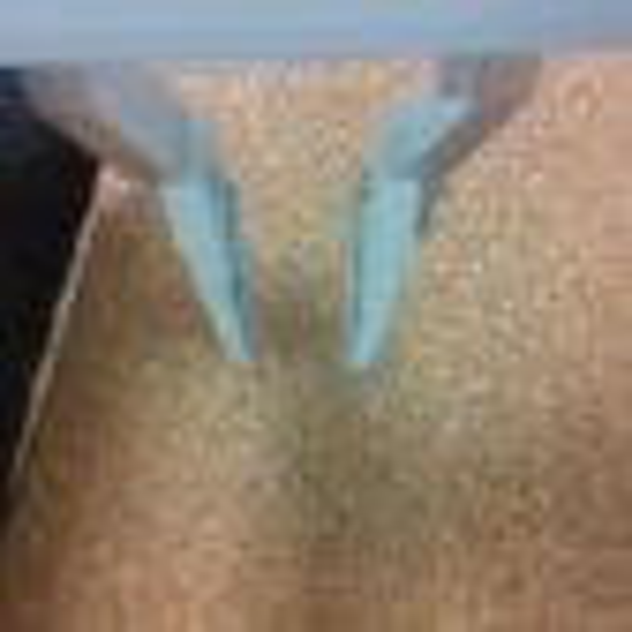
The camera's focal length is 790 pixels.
<question>What is the distance between the camera and the spot at pixel (583, 327)? A rough figure will do.</question>
<answer>Somewhere near 12 inches.</answer>
<question>What's the camera's distance to the spot at pixel (598, 169)? A rough figure will do.</question>
<answer>Somewhere near 13 inches.</answer>
<question>Find the depth of the spot at pixel (402, 470). A rough figure will do.</question>
<answer>Estimated at 11 inches.</answer>
